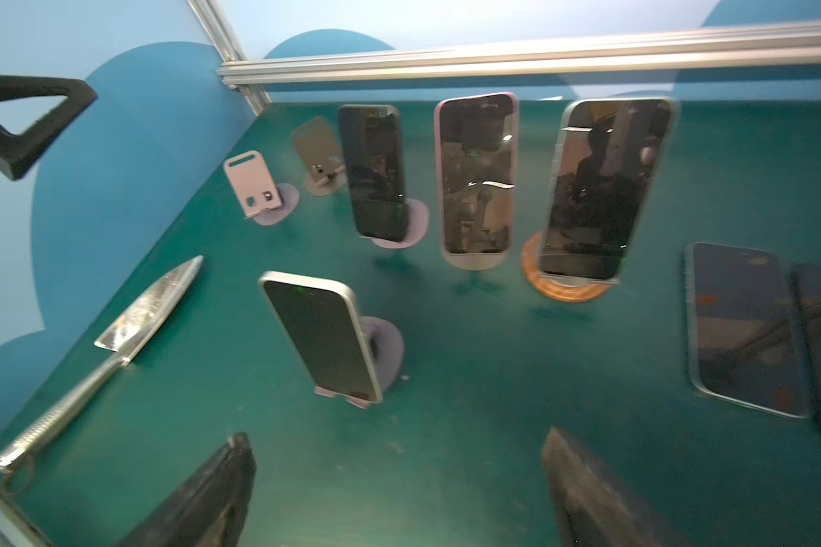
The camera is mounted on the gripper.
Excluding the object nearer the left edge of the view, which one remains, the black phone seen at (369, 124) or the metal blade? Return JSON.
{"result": "the black phone"}
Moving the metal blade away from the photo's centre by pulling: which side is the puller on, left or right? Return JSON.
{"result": "left"}
